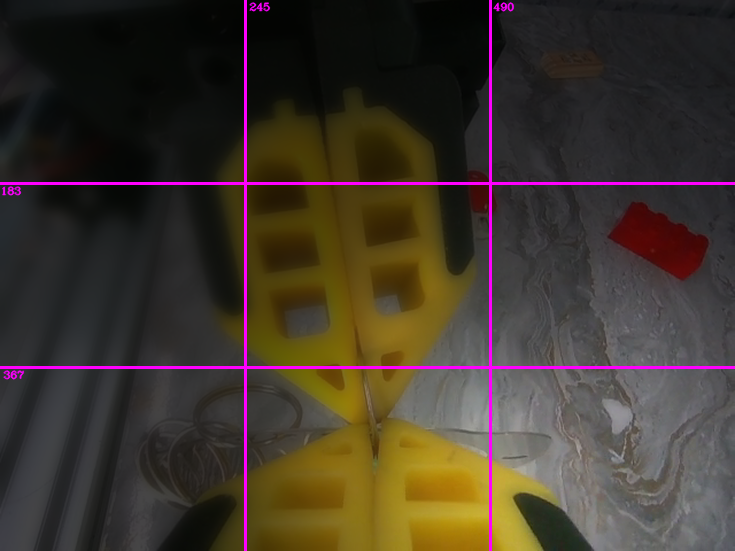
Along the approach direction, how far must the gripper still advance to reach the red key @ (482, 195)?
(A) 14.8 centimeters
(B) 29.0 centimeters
B
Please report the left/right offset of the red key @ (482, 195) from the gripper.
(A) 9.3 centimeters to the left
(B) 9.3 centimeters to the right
B
